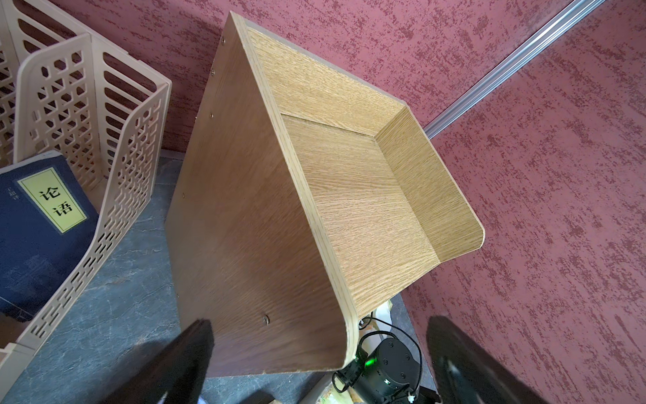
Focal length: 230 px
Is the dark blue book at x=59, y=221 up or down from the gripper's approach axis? Down
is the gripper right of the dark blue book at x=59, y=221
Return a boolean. True
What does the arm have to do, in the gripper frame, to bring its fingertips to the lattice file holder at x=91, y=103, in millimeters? 300 mm left; 61 mm up; 255 mm forward
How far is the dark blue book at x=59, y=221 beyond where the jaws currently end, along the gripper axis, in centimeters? About 18.9 cm
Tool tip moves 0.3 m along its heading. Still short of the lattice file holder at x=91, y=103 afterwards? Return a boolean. False
